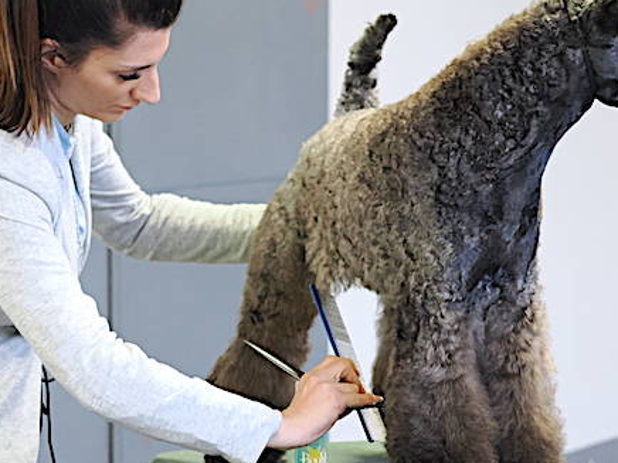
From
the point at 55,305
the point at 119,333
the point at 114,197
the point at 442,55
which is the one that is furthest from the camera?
the point at 442,55

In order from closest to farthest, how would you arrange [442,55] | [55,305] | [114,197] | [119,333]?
[55,305]
[114,197]
[119,333]
[442,55]

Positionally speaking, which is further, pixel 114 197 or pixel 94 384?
pixel 114 197

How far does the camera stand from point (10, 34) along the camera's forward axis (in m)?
1.84

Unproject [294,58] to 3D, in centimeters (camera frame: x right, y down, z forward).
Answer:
(-4, -42, 387)

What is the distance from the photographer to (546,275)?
4.77 m

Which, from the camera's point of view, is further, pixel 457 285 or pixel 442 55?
pixel 442 55

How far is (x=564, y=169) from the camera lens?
4.82 metres

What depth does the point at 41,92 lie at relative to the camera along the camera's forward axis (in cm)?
190

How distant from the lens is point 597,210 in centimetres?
497

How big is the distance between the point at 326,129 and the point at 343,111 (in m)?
0.07

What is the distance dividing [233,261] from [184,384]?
55cm

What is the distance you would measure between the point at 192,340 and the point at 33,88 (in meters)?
1.88

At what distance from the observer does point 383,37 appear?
2230 mm

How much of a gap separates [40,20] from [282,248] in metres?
0.51

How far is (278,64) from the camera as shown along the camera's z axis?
383cm

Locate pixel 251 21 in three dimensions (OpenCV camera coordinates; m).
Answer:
(-0.13, -0.49, 3.74)

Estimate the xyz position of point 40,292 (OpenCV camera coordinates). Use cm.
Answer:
(-31, 7, 181)

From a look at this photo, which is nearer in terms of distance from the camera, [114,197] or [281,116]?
[114,197]

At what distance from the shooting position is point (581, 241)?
16.1 feet

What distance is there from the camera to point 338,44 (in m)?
4.02

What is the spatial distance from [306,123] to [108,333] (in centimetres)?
210

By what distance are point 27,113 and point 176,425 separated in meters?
0.41
